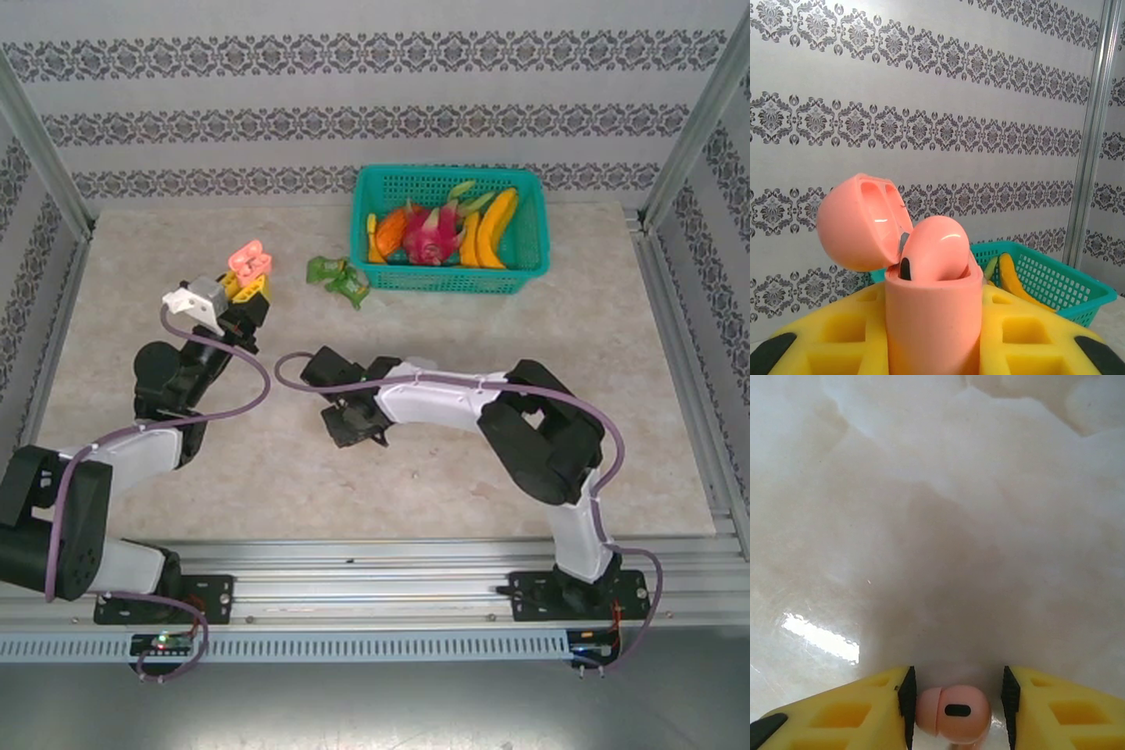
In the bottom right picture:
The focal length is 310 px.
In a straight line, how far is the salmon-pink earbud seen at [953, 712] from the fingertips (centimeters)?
About 1.0 centimeters.
